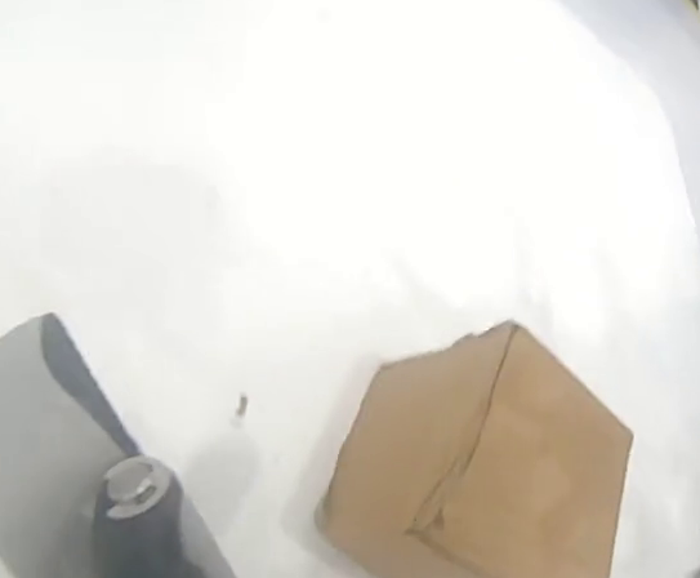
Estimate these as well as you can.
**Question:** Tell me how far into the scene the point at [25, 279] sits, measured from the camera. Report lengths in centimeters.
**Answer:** 21

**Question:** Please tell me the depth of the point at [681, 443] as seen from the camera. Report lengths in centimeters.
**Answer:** 45

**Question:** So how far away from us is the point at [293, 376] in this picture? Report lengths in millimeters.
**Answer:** 252

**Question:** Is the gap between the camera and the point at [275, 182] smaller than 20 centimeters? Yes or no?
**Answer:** No.

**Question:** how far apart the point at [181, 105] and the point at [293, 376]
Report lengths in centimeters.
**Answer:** 12

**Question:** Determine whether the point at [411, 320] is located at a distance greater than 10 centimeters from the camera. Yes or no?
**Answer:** Yes.

